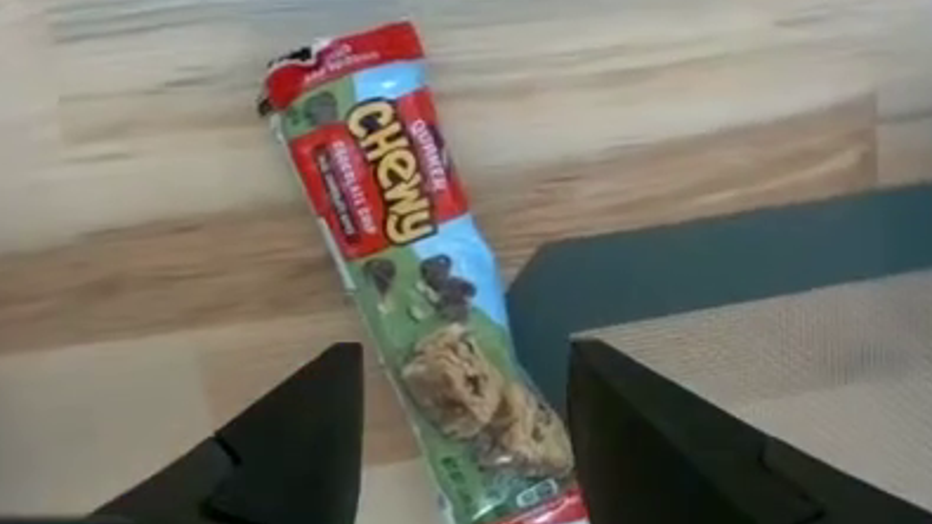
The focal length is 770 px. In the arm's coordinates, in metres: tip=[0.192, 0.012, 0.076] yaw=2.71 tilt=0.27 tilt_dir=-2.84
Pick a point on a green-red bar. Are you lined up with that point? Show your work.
Green-red bar: at (425, 296)
Spot straight below the gripper: (380, 274)
Gap right in the image ≈ 0.011 m
Gap up in the image ≈ -0.006 m
Image right, in the arm's axes = (cos(yaw), sin(yaw)) = (cos(2.71), sin(2.71)) = (-0.908, 0.418)
Image up, in the arm's axes = (-sin(yaw), cos(yaw)) = (-0.418, -0.908)
Move = gap right × image right + gap up × image up = 0.011 × (-0.908, 0.418) + (-0.006) × (-0.418, -0.908) = (-0.007, 0.010) m
New position = tip + move = (0.192, 0.012) + (-0.007, 0.010) = (0.185, 0.022) m
Length of the move = √((-0.007)² + 0.010²) = 0.012 m
Lined up (within 0.02 m)? 0.012 < 0.02, so yes
